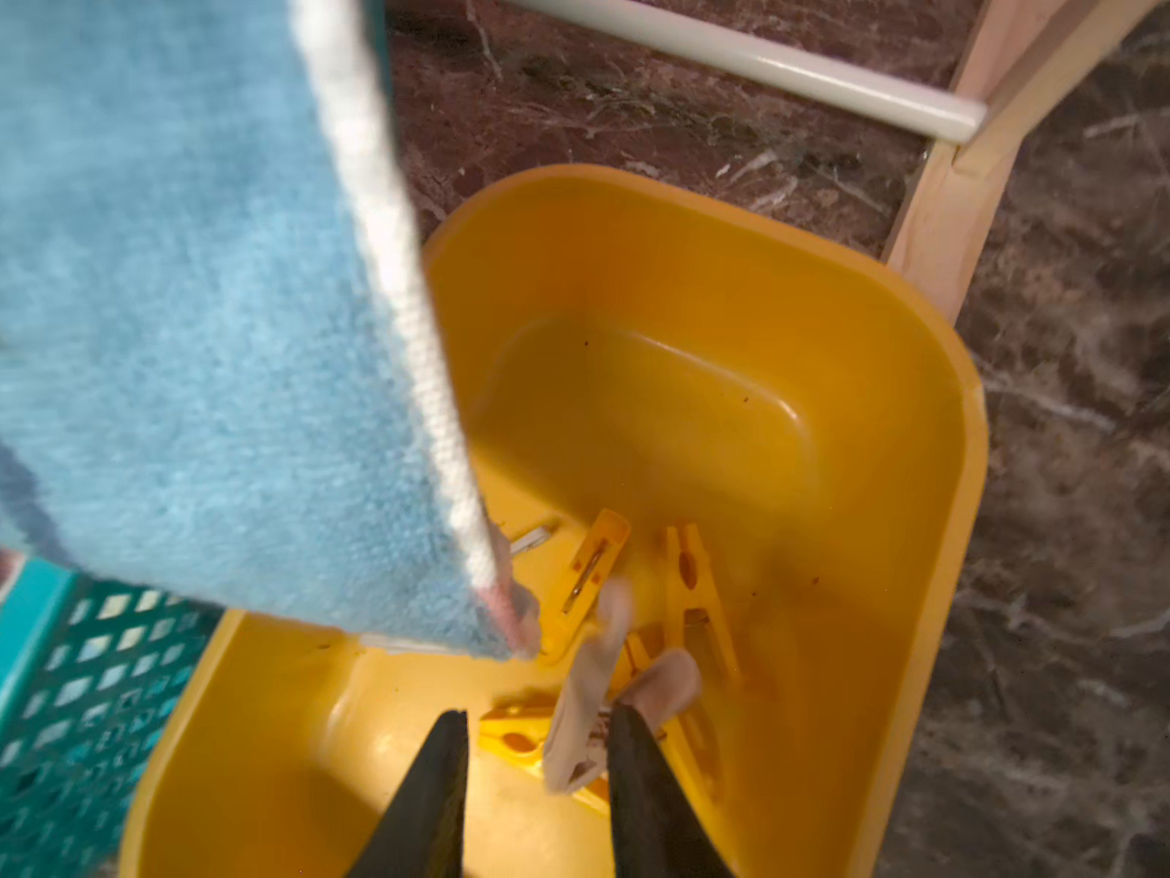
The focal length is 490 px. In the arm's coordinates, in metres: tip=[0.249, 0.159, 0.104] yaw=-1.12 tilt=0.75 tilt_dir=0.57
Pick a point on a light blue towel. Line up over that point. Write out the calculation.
Light blue towel: at (140, 367)
Going straight down, the gripper lands at: (560, 674)
Error right in the picture ≈ -0.037 m
Error up in the picture ≈ 0.045 m
Picture right, in the arm's axes = (cos(yaw), sin(yaw)) = (cos(-1.12), sin(-1.12)) = (0.436, -0.900)
Picture up, in the arm's axes = (-sin(yaw), cos(yaw)) = (0.900, 0.436)
Move = error right · picture right + error up · picture up = -0.037 · (0.436, -0.900) + 0.045 · (0.900, 0.436) = (0.024, 0.053) m
New position = tip + move = (0.249, 0.159) + (0.024, 0.053) = (0.273, 0.212) m
Length of the move = √(0.024² + 0.053²) = 0.058 m
Lined up to begin with (within 0.02 m)? 0.058 ≥ 0.02, so no
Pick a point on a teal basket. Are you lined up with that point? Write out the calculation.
Teal basket: at (14, 803)
Going straight down, the gripper lands at: (560, 674)
Error right in the picture ≈ -0.116 m
Error up in the picture ≈ -0.018 m
Picture right, in the arm's axes = (cos(yaw), sin(yaw)) = (cos(-1.12), sin(-1.12)) = (0.436, -0.900)
Picture up, in the arm's axes = (-sin(yaw), cos(yaw)) = (0.900, 0.436)
Move = error right · picture right + error up · picture up = -0.116 · (0.436, -0.900) + (-0.018) · (0.900, 0.436) = (-0.067, 0.097) m
New position = tip + move = (0.249, 0.159) + (-0.067, 0.097) = (0.182, 0.256) m
Length of the move = √((-0.067)² + 0.097²) = 0.118 m
Lined up (within 0.02 m)? 0.118 ≥ 0.02, so no
